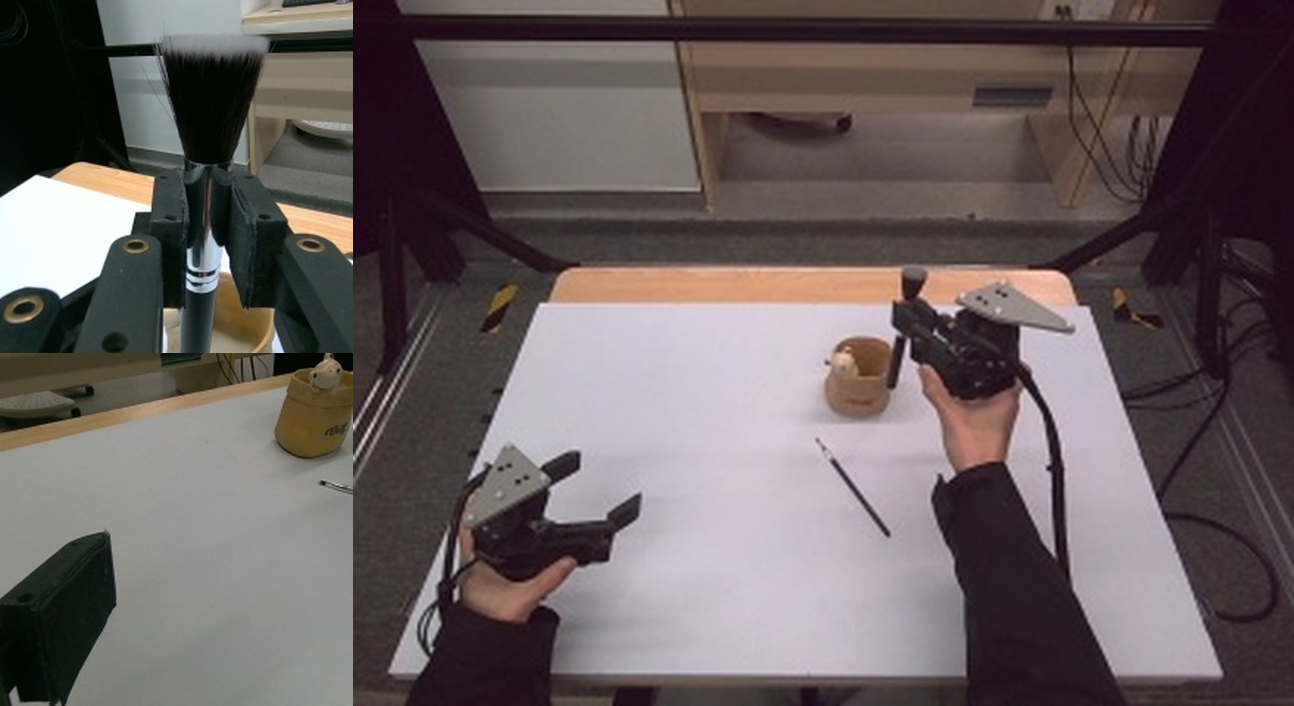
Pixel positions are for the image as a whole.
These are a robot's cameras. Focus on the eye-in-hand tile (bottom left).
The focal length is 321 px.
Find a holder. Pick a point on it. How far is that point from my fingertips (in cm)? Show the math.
Where the fingertips would meet: pixel (241, 550), depth ≈ 11.4 cm
Holder: pixel (317, 412), depth ≈ 33.2 cm
Forward = object depth − fingertip depth = 33.2 − 11.4 = 21.8 cm
Right of the fingertips ≈ 9.8 cm
Down from the fingertips ≈ -13.0 cm
Total distance = √(forward² + right² + down²) = √(21.8² + 9.8² + (-13.0)²) = 27.2 cm
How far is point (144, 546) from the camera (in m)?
0.262
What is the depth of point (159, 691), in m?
0.179
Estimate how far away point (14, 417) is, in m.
1.665
